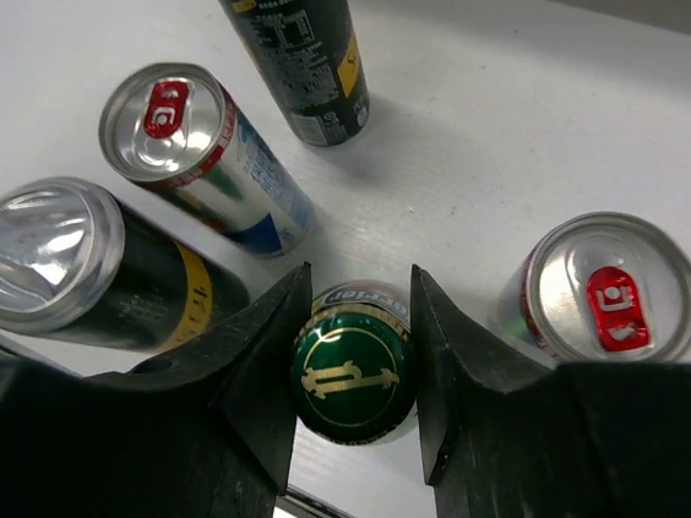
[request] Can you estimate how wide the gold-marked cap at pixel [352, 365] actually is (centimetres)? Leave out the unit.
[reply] 2.7
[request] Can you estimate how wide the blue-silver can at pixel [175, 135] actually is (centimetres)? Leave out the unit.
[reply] 4.6
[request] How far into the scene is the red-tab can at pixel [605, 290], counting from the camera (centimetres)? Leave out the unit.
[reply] 14.5
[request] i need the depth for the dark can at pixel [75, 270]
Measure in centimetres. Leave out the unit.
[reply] 15.4
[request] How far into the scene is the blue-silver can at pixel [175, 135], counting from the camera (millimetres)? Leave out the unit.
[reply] 180
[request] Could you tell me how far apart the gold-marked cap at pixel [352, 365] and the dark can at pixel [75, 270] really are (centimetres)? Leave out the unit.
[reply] 10.6
